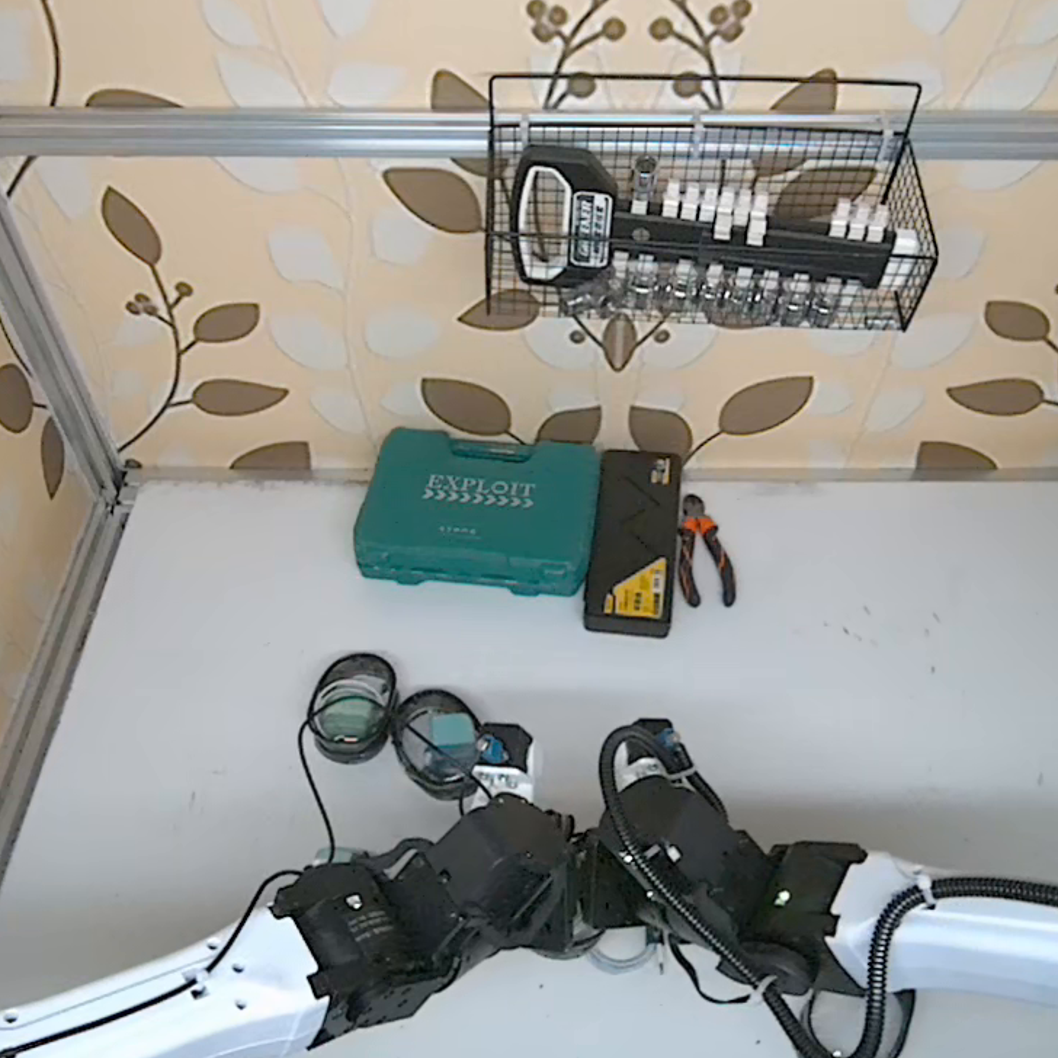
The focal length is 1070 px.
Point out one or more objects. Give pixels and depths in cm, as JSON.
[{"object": "green plastic tool case", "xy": [442, 513], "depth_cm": 114.2}, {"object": "black socket set holder", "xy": [571, 221], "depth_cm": 86.0}, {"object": "orange black pliers", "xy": [695, 525], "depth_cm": 116.9}]
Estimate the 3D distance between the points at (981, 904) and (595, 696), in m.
0.562
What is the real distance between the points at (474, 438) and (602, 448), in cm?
14.8
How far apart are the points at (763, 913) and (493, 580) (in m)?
0.534
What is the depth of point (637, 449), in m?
1.236
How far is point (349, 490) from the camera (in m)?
1.218
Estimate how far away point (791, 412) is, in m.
1.199
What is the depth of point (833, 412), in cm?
119.2
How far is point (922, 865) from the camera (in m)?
0.587
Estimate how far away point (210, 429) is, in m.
1.215
